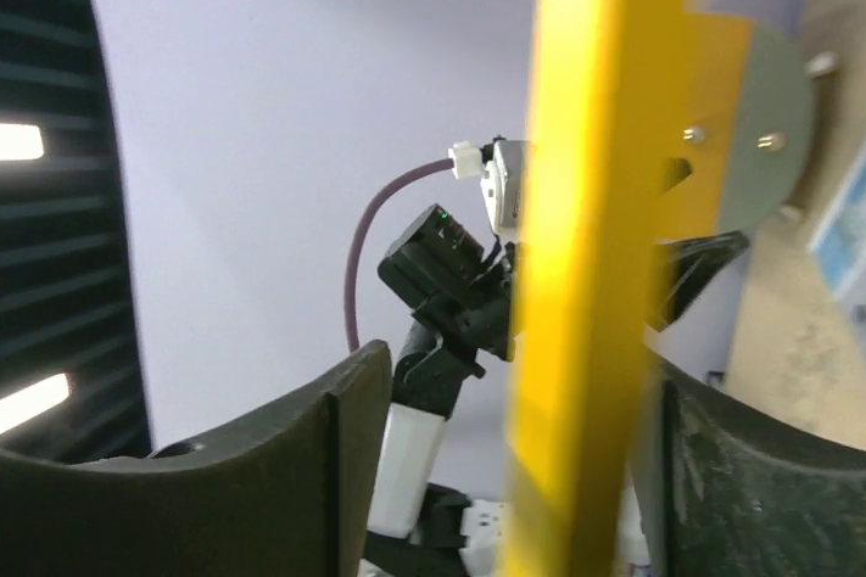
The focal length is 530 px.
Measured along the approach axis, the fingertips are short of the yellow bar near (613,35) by 0.014 metres.
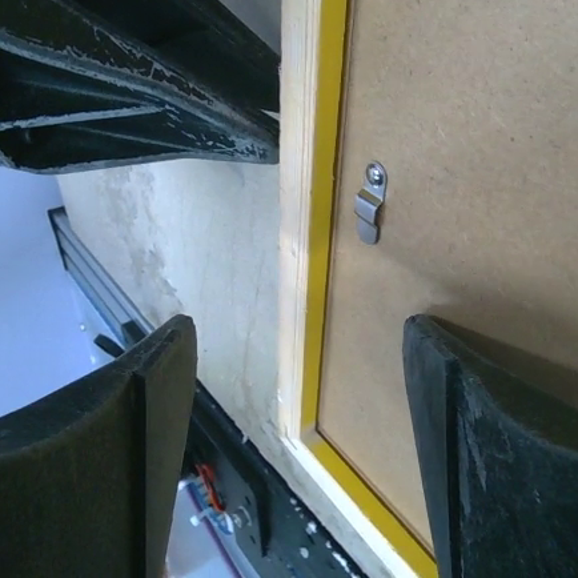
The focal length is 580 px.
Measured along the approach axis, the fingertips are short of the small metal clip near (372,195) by 0.027 metres.
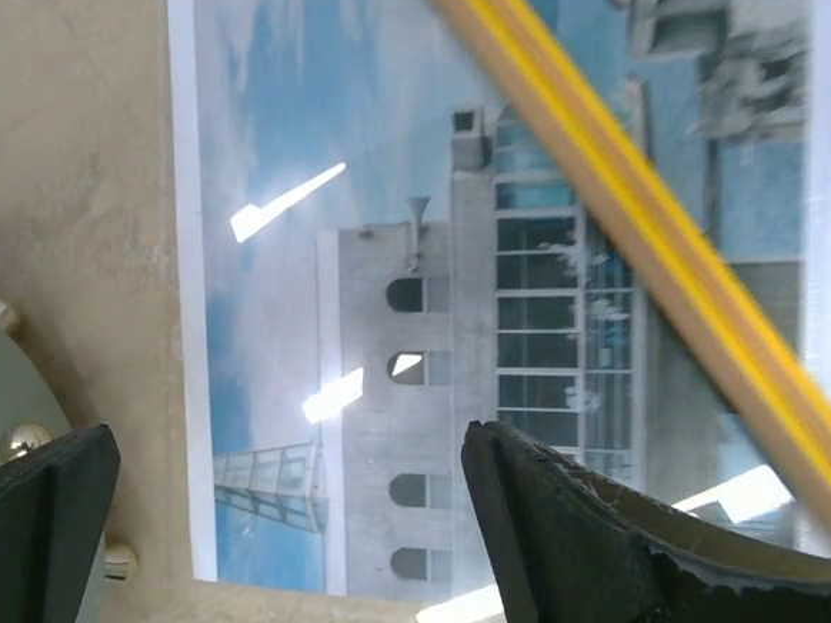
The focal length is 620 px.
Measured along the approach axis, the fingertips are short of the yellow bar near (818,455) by 0.050 metres.
